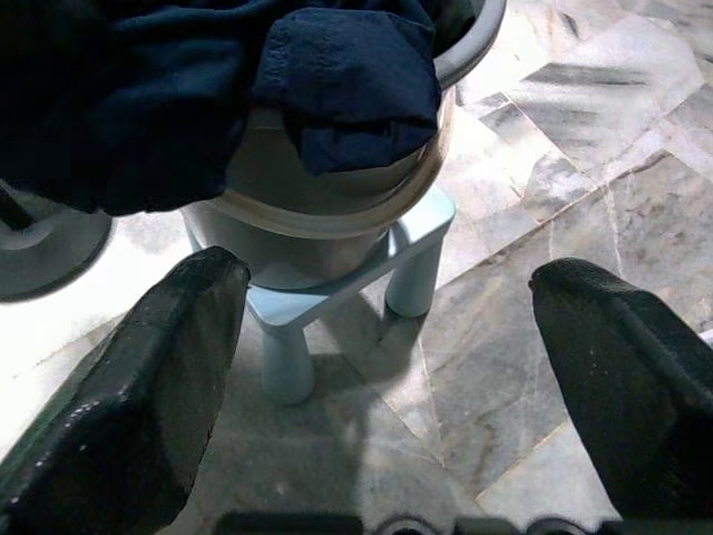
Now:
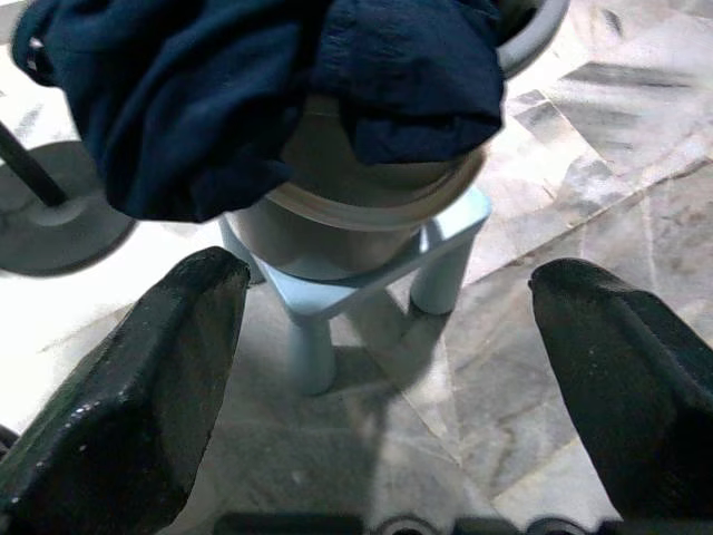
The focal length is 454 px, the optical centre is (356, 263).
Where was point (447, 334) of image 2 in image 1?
[423, 336]
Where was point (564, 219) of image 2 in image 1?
[532, 216]
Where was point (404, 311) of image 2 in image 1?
[380, 315]
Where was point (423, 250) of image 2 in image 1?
[392, 254]
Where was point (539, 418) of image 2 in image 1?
[518, 413]
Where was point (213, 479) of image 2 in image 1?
[195, 497]
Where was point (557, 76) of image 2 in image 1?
[519, 78]
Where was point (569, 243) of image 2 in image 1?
[538, 240]
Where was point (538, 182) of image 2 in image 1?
[505, 181]
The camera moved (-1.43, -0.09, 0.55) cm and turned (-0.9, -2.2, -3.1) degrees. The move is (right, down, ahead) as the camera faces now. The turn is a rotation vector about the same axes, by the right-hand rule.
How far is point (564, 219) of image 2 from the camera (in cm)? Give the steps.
Same point in image 1: (532, 216)
Lens distortion: small
With the camera's turn undone = (532, 216) rotated by (0.9, 2.2, 3.1) degrees = (555, 218)
Parallax in x = 555 − 564 = -9 px, too small to triangulate
Estimated depth ≈ 89.9 cm
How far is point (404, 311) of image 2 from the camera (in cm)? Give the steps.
Same point in image 1: (380, 315)
Lens distortion: small
With the camera's turn undone = (380, 315) rotated by (0.9, 2.2, 3.1) degrees = (395, 310)
Parallax in x = 395 − 404 = -9 px, too small to triangulate
Estimated depth ≈ 77.9 cm
